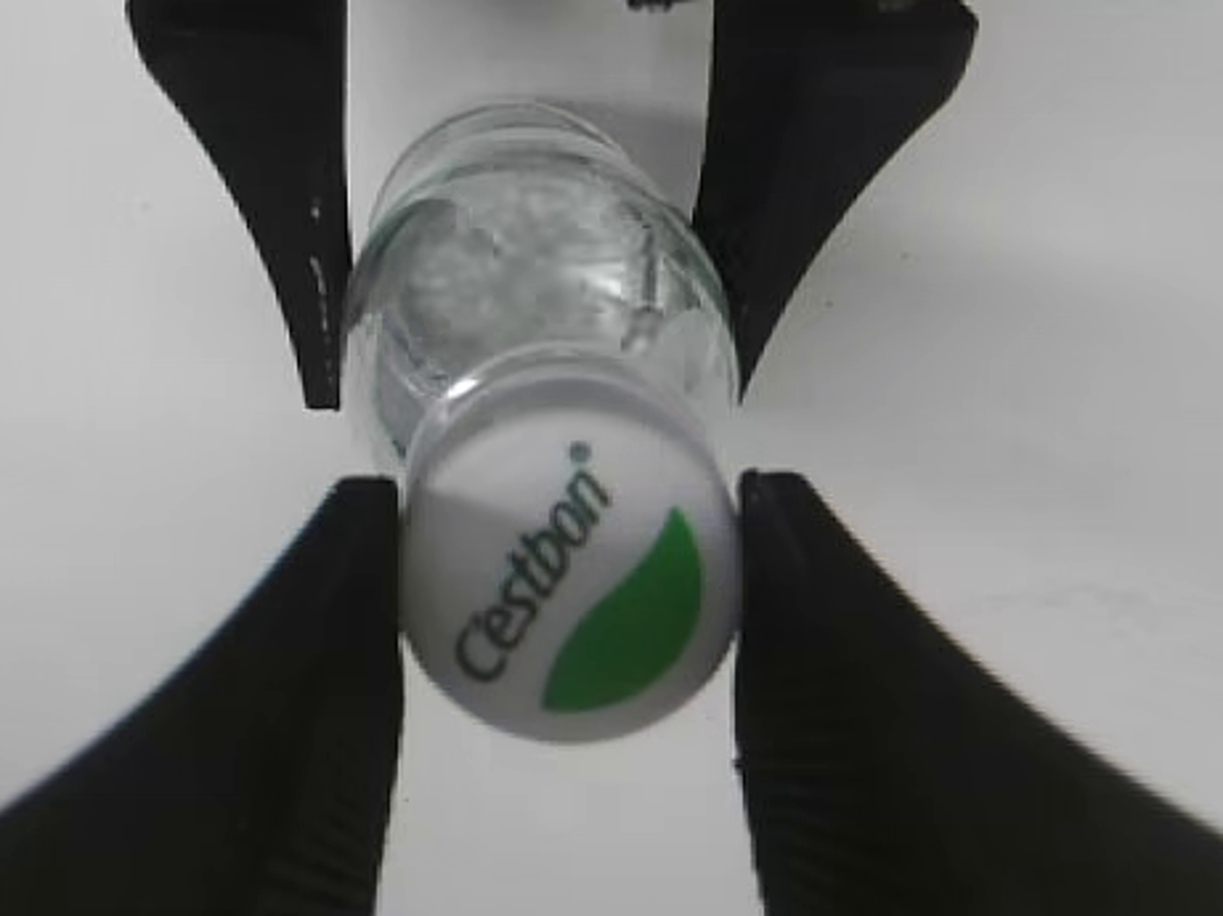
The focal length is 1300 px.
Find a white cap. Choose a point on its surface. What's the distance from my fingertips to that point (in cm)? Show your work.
Where the fingertips would meet: at (571, 580), depth ≈ 12.1 cm
White cap: at (569, 527), depth ≈ 11.2 cm
Forward = object depth − fingertip depth = 11.2 − 12.1 = -0.9 cm
Right of the fingertips ≈ 0.0 cm
Down from the fingertips ≈ -0.6 cm
Straight-line distance = √(forward² + right² + down²) = √((-0.9)² + 0.0² + (-0.6)²) = 1.1 cm
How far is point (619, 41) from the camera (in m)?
0.273
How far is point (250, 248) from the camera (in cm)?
27.6
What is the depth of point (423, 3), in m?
0.268
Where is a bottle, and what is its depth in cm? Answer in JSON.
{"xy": [539, 362], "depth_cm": 12.0}
